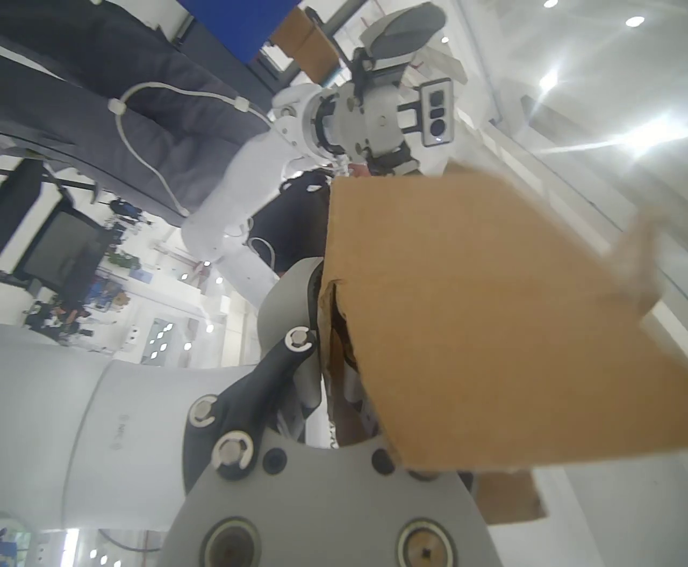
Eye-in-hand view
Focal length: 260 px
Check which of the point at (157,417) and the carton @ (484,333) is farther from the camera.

point at (157,417)

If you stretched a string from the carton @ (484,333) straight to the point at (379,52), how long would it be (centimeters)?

21

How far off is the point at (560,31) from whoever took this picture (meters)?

3.65

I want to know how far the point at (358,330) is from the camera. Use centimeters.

7

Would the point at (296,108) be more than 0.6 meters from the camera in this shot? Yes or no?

no

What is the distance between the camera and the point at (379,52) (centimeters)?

17

